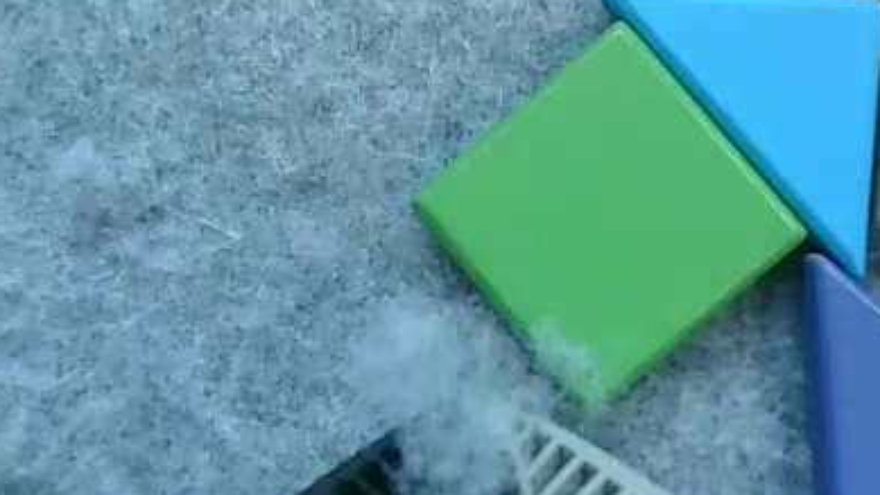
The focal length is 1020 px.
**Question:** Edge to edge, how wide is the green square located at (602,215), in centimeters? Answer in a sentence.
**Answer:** The width across the green square located at (602,215) works out to 3.4 centimeters.

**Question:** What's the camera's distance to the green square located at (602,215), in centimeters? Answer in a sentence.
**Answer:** The green square located at (602,215) sits 12.1 centimeters from the camera.

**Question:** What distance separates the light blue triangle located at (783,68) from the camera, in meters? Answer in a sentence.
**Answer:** From where the picture was taken, the light blue triangle located at (783,68) is about 0.121 meters away.

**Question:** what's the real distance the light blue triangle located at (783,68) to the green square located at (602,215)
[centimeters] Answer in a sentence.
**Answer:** Going straight from the light blue triangle located at (783,68) to the green square located at (602,215) covers 2.8 centimeters.

